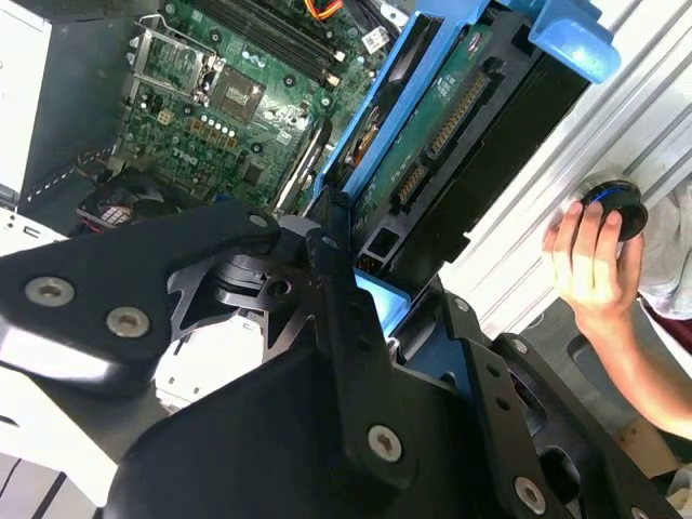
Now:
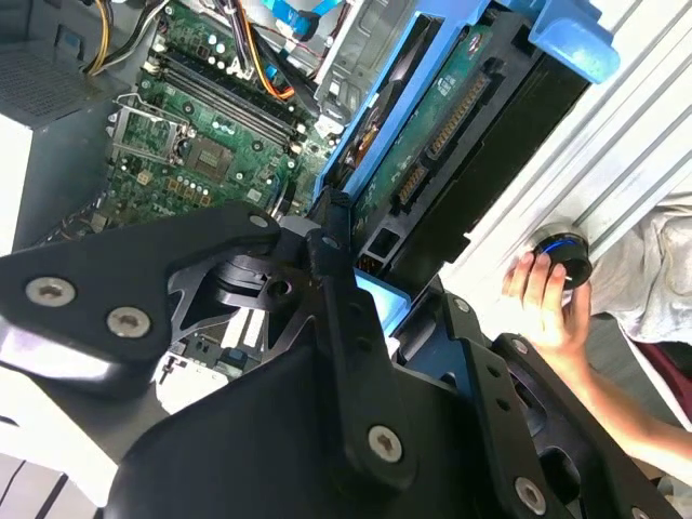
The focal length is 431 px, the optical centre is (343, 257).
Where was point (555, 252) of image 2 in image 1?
[606, 200]
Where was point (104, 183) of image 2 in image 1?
[120, 126]
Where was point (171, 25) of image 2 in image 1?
out of view
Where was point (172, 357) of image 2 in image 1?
hidden
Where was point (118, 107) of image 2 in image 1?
[140, 30]
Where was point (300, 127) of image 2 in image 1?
[338, 54]
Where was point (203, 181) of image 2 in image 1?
[229, 121]
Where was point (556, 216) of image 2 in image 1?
[605, 164]
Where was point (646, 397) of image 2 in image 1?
hidden
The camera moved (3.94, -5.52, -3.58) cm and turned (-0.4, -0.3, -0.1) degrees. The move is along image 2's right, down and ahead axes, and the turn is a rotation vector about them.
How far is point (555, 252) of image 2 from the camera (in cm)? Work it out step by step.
Match in image 1: (606, 200)
Lens distortion: small
Without the rotation = (606, 200) rotated by (0.4, 0.3, 0.1) degrees = (609, 197)
Disparity in y = 197 - 252 = -55 px
Pixels from centre = 197 - 257 = -60 px
Depth = (focal length * move down - pixels from centre * move ahead) / disparity = (431 * (-5.52) - (-60) * (-3.58)) / (-55) = (-2379.12 - 214.8) / (-55) = -2593.92 / (-55) = 47.2 cm
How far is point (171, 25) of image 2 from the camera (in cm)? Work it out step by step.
Match in image 1: out of view, so can't triangulate
Estimated depth ~ 38.2 cm
